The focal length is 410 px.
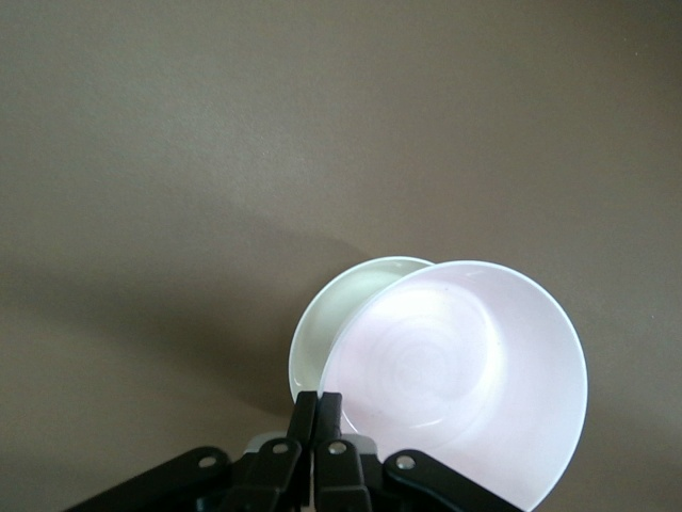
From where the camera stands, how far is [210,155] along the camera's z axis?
0.790 ft

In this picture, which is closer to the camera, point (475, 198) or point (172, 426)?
point (172, 426)

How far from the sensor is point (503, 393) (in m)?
0.199

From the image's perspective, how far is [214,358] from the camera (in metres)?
0.251

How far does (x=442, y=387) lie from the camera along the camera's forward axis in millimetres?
206

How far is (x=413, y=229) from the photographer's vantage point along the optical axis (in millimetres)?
273

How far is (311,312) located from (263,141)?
0.349 feet

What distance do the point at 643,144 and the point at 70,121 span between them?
0.383 m

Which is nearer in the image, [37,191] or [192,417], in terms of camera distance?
[37,191]

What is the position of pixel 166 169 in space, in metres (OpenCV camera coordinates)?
(-0.102, -0.053, 0.236)

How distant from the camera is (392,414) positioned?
0.669ft

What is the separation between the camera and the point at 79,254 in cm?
23.0

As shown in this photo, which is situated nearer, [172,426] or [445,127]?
[172,426]

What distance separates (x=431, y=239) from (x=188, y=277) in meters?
0.156

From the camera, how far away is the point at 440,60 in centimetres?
26.7

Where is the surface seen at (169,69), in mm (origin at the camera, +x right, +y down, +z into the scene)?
(-99, -108, 232)

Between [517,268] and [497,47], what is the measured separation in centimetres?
15.1

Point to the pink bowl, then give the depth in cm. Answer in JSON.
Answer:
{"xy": [458, 373], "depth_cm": 20.5}

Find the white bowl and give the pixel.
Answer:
(346, 309)
